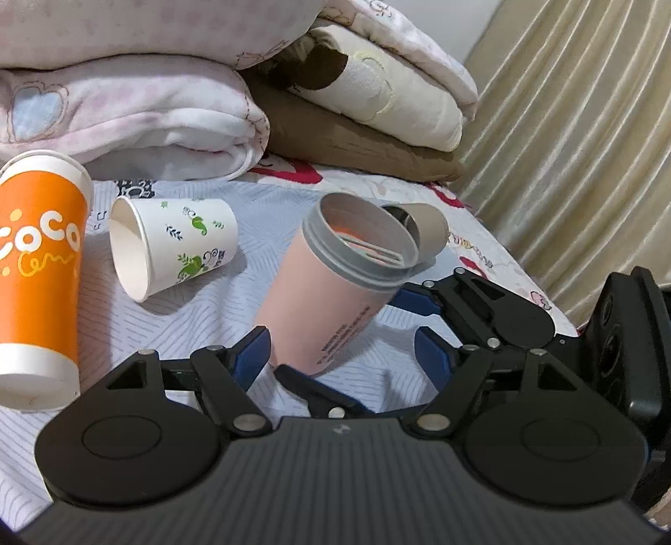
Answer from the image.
1. For the log: distance between the white paper cup near 168,243 and the point at 465,186?
Approx. 125.1cm.
2. Say the depth of the curtain.
Approx. 83.8cm.
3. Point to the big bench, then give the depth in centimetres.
Can't see any big bench.
4. Compared to the pink cup near 323,294, how much farther from the lens is the point at 561,43?
Approx. 61.4cm.
